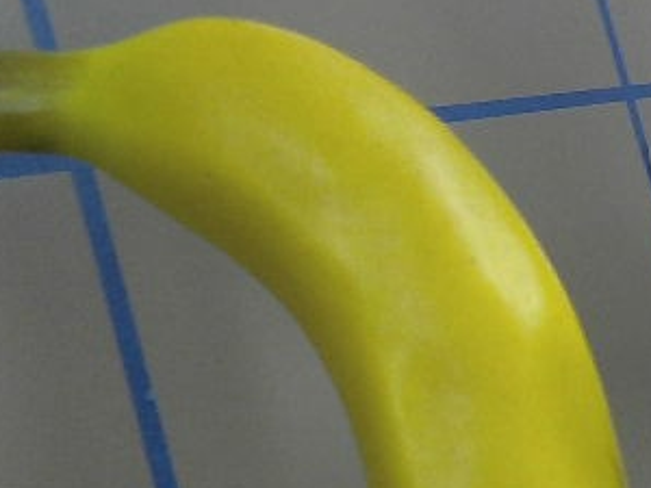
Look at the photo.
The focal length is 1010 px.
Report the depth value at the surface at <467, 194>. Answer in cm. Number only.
13.7

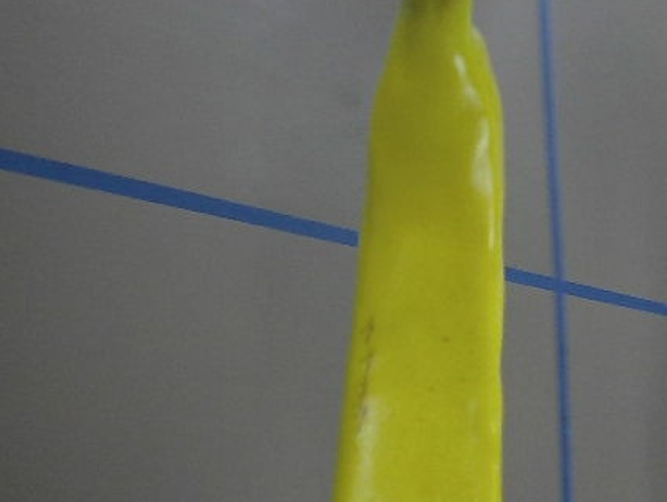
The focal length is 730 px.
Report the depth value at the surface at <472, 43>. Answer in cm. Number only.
15.1

